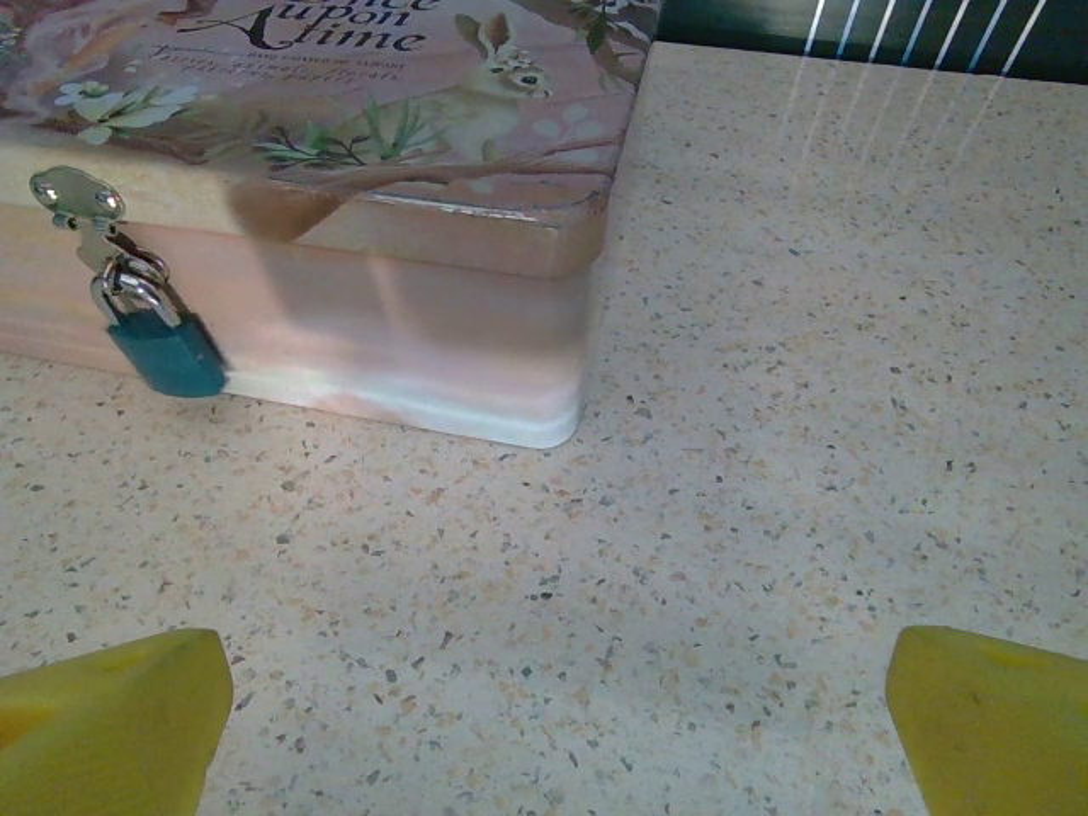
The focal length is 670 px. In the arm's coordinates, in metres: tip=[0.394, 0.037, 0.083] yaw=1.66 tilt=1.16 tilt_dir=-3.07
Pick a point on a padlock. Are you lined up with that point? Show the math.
Padlock: at (162, 342)
Spot straight below the gripper: (544, 777)
Gap right in the picture ≈ -0.106 m
Gap up in the picture ≈ 0.099 m
Picture right, in the arm's axes = (cos(yaw), sin(yaw)) = (cos(1.66), sin(1.66)) = (-0.089, 0.996)
Picture up, in the arm's axes = (-sin(yaw), cos(yaw)) = (-0.996, -0.089)
Move = gap right × picture right + gap up × picture up = -0.106 × (-0.089, 0.996) + 0.099 × (-0.996, -0.089) = (-0.089, -0.114) m
Goal = tip + move = (0.394, 0.037) + (-0.089, -0.114) = (0.305, -0.077) m
Distance to move = √((-0.089)² + (-0.114)²) = 0.145 m
Lined up (within 0.02 m)? 0.145 ≥ 0.02, so no
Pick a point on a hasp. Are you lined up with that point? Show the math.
Hasp: at (75, 201)
Spot straight below the gripper: (544, 777)
Gap right in the picture ≈ -0.113 m
Gap up in the picture ≈ 0.105 m
Picture right, in the arm's axes = (cos(yaw), sin(yaw)) = (cos(1.66), sin(1.66)) = (-0.089, 0.996)
Picture up, in the arm's axes = (-sin(yaw), cos(yaw)) = (-0.996, -0.089)
Move = gap right × picture right + gap up × picture up = -0.113 × (-0.089, 0.996) + 0.105 × (-0.996, -0.089) = (-0.095, -0.122) m
Goal = tip + move = (0.394, 0.037) + (-0.095, -0.122) = (0.299, -0.085) m
Distance to move = √((-0.095)² + (-0.122)²) = 0.155 m
Lined up (within 0.02 m)? 0.155 ≥ 0.02, so no
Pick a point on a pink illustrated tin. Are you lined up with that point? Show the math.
Pink illustrated tin: at (391, 187)
Spot straight below the gripper: (544, 777)
Gap right in the picture ≈ -0.035 m
Gap up in the picture ≈ 0.095 m
Picture right, in the arm's axes = (cos(yaw), sin(yaw)) = (cos(1.66), sin(1.66)) = (-0.089, 0.996)
Picture up, in the arm's axes = (-sin(yaw), cos(yaw)) = (-0.996, -0.089)
Move = gap right × picture right + gap up × picture up = -0.035 × (-0.089, 0.996) + 0.095 × (-0.996, -0.089) = (-0.092, -0.043) m
Goal = tip + move = (0.394, 0.037) + (-0.092, -0.043) = (0.302, -0.006) m
Distance to move = √((-0.092)² + (-0.043)²) = 0.102 m
Lined up (within 0.02 m)? 0.102 ≥ 0.02, so no
